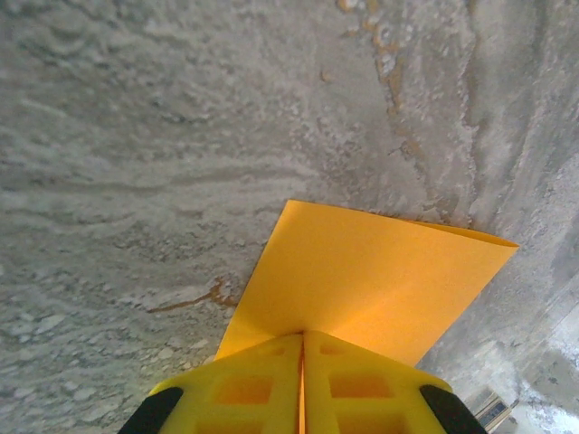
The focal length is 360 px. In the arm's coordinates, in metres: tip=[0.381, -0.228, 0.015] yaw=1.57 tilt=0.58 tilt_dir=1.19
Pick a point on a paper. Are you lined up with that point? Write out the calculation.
Paper: pixel (362, 280)
Spot straight below the gripper: (297, 348)
Gap right in the picture ≈ 0.019 m
Gap up in the picture ≈ 0.016 m
Picture right, in the arm's axes = (cos(yaw), sin(yaw)) = (cos(1.57), sin(1.57)) = (0.001, 1.000)
Picture up, in the arm's axes = (-sin(yaw), cos(yaw)) = (-1.000, 0.001)
Move = gap right × picture right + gap up × picture up = 0.019 × (0.001, 1.000) + 0.016 × (-1.000, 0.001) = (-0.016, 0.019) m
New position = tip + move = (0.381, -0.228) + (-0.016, 0.019) = (0.365, -0.209) m
Distance to move = √((-0.016)² + 0.019²) = 0.025 m
Lined up (within 0.02 m)? 0.025 ≥ 0.02, so no
